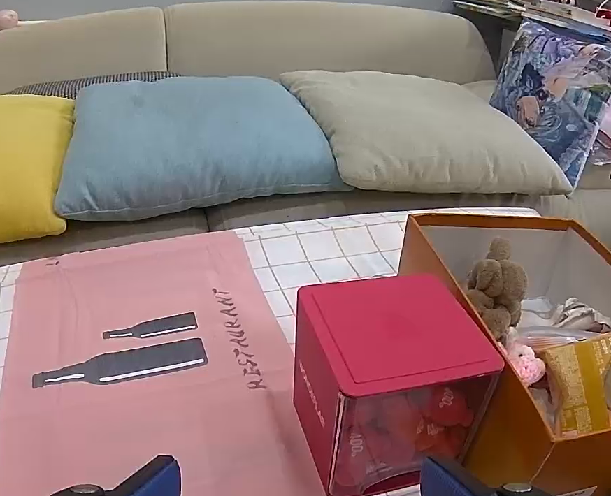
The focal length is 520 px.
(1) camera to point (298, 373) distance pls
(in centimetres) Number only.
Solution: 41
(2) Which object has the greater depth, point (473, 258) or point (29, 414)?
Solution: point (473, 258)
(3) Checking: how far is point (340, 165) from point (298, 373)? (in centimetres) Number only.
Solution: 45
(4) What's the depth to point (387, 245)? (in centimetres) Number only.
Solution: 70
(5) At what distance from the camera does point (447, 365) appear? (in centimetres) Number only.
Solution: 33
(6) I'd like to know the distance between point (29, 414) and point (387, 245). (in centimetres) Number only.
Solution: 49
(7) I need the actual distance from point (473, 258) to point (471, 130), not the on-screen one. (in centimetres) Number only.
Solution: 39
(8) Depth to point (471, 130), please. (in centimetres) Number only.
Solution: 87
